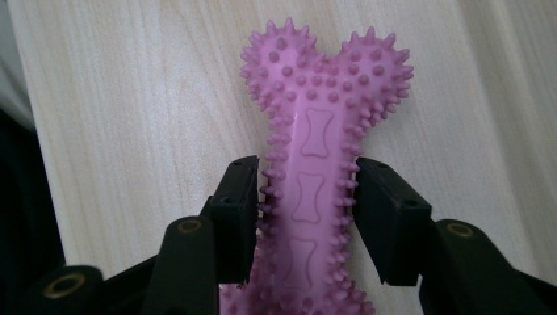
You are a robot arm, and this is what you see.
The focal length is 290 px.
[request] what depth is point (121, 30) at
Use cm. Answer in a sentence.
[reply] From where the picture was taken, point (121, 30) is about 12.4 centimeters away.
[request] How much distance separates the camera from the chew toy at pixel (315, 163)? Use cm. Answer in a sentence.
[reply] Measured from the camera, the chew toy at pixel (315, 163) is 7.6 centimeters away.
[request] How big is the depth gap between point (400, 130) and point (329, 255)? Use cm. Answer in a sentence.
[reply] Compared with point (329, 255), point (400, 130) is farther from the lens by 4.3 centimeters.
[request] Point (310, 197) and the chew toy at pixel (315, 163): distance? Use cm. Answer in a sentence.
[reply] A straight line from point (310, 197) to the chew toy at pixel (315, 163) would be 0.9 centimeters long.
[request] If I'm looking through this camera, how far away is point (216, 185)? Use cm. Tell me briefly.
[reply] The z-distance from the camera to point (216, 185) is 11.9 centimeters.
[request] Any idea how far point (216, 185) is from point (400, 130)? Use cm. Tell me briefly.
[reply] distance from point (216, 185) to point (400, 130) is roughly 7.9 centimeters
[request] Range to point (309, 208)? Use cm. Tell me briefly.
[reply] The depth of point (309, 208) is 7.5 centimeters.
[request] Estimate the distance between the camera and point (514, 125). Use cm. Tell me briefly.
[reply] The depth of point (514, 125) is 11.5 centimeters.
